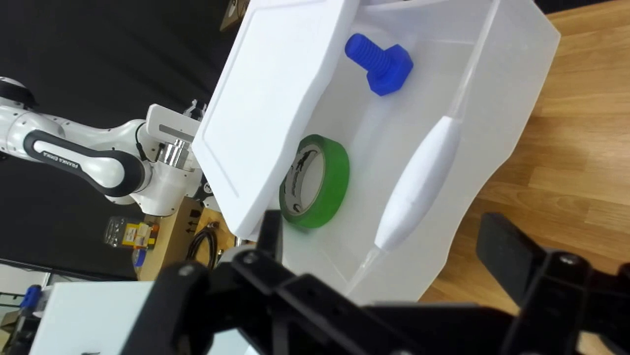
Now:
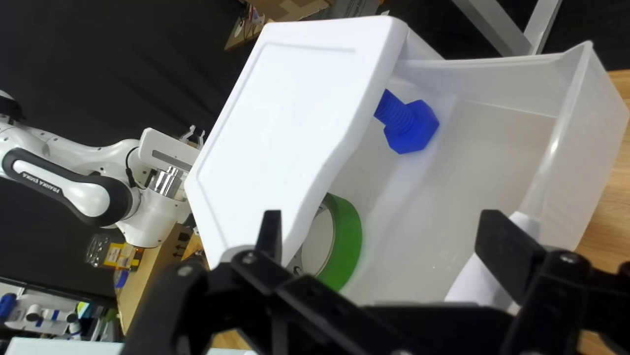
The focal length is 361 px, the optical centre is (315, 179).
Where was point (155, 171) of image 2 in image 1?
[163, 145]
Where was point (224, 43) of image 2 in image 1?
[219, 24]
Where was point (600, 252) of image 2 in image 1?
[562, 171]
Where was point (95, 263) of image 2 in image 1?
[114, 244]
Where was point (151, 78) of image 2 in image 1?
[151, 64]
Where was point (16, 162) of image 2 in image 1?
[36, 143]
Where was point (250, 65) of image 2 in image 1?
[243, 32]
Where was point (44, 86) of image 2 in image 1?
[49, 78]
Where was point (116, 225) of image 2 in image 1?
[131, 197]
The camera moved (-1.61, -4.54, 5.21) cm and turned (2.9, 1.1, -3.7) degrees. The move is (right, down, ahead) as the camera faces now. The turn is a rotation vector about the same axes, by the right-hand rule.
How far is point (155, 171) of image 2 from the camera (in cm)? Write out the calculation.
Match in image 1: (163, 145)
Lens distortion: small
With the camera's turn undone = (163, 145) rotated by (-2.9, -1.1, 3.7) degrees = (157, 153)
Shift in y = 153 - 171 = -18 px
Pixels from centre = 153 - 179 = -26 px
Depth = (focal length * move down - pixels from centre * move ahead) / shift = (361 * (-4.54) - (-26) * 5.21) / (-18) = (-1638.94 - (-135.46)) / (-18) = -1503.48 / (-18) = 83.5 cm
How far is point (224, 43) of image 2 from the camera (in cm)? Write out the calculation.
Match in image 1: (219, 24)
Lens distortion: small
With the camera's turn undone = (219, 24) rotated by (-2.9, -1.1, 3.7) degrees = (223, 39)
Shift in y = 39 - 43 = -4 px, too small to triangulate
Depth by eye: about 214.2 cm
